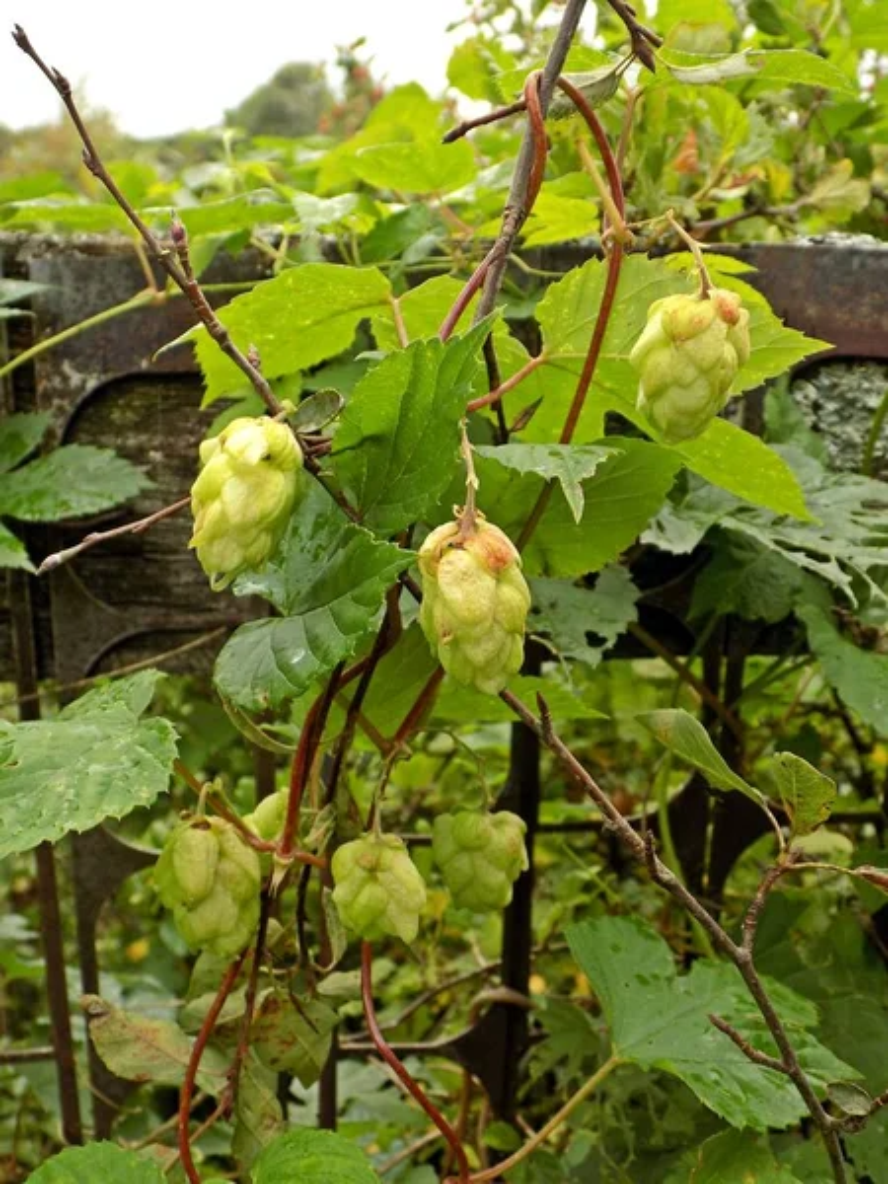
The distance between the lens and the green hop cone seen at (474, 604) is 0.380 m.
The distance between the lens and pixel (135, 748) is 0.440 m.
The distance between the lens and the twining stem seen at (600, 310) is 0.443 m.
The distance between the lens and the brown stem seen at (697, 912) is 0.436 m.
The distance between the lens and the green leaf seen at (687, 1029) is 0.518 m.
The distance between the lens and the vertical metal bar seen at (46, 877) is 0.642 m.
